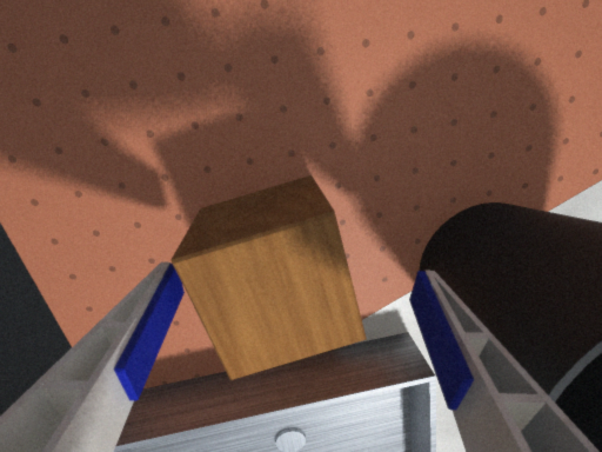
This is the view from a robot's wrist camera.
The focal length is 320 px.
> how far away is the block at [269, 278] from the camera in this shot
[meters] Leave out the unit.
0.098
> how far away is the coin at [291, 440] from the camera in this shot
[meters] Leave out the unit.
0.191
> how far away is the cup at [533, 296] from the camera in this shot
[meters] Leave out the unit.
0.090
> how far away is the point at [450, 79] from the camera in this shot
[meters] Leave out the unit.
0.130
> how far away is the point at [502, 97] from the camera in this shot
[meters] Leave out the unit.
0.135
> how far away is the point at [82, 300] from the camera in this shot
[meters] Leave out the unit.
0.148
